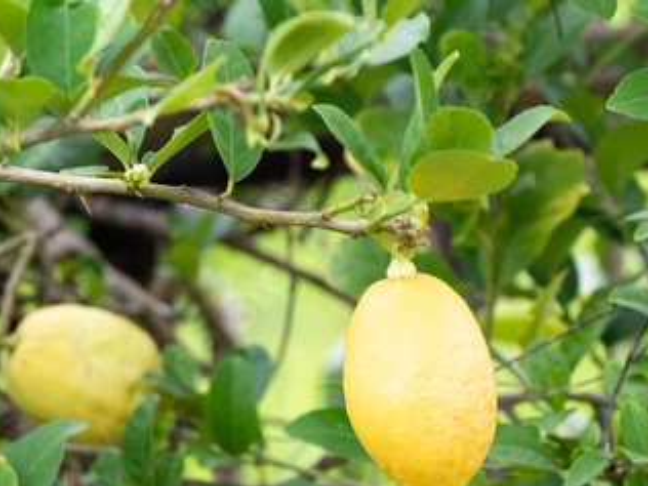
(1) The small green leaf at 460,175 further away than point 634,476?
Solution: no
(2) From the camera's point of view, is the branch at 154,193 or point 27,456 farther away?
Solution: point 27,456
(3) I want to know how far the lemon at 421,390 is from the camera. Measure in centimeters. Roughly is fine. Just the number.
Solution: 60
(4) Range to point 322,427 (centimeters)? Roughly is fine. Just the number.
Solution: 79
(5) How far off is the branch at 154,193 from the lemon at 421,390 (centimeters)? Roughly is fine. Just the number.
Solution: 13
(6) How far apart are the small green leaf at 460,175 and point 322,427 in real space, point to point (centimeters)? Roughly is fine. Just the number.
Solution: 25
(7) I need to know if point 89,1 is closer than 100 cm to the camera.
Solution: yes
